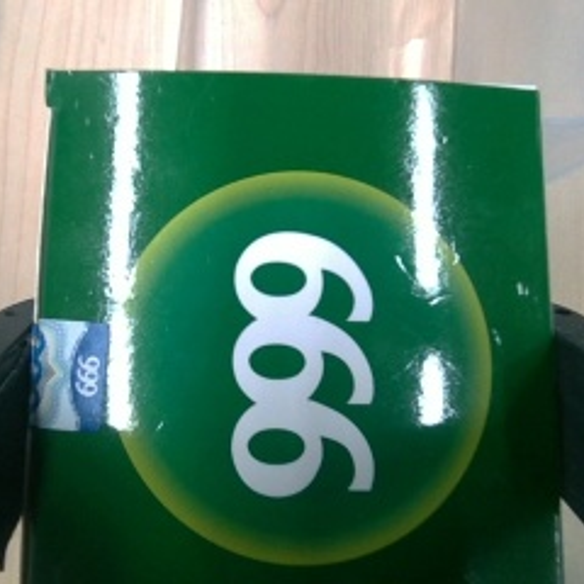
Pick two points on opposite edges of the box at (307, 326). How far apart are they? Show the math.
Physical size ~ 7.5 cm
Opposite edges: (40, 326), (548, 326)
Size in pixels = 548 - 40 = 508 px
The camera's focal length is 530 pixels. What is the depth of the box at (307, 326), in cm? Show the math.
Distance from the camera = focal length * physical size / size in pixels = 530 * 7.5 / 508 = 7.8 cm
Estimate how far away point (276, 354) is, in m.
0.076
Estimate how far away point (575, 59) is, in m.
0.186
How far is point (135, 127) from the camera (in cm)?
7.9
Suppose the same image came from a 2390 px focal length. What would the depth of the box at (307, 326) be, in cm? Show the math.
Distance from the camera = focal length * physical size / size in pixels = 2390 * 7.5 / 508 = 35.3 cm
